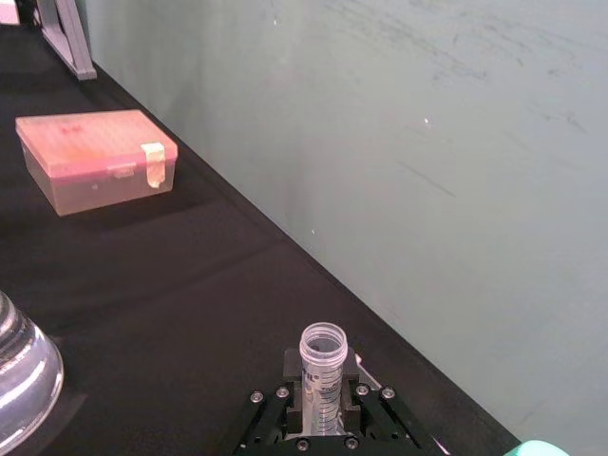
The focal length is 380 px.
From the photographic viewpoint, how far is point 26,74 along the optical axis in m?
0.50

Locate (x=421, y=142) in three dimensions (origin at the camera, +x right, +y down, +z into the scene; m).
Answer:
(0.199, -0.144, 0.628)

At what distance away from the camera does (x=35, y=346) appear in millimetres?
199

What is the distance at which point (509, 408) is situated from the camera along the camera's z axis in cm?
67.5

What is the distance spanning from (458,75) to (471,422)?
475mm

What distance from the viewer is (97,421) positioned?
8.63 inches

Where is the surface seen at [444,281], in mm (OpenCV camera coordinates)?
(259, 97, 683)

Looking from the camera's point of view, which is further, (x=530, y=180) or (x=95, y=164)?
(x=530, y=180)

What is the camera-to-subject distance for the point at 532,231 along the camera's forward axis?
55.2cm

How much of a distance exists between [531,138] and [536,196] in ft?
0.27

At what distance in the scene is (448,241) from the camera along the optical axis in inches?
25.65

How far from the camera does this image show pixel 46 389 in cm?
20.5

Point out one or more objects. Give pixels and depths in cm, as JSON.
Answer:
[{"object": "test tube", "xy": [323, 365], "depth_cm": 14.0}]

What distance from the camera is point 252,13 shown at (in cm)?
78.7

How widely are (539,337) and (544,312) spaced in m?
0.05

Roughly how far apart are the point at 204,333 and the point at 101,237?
13.2 cm

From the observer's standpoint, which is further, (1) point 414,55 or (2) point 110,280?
(1) point 414,55

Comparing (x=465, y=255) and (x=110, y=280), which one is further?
(x=465, y=255)
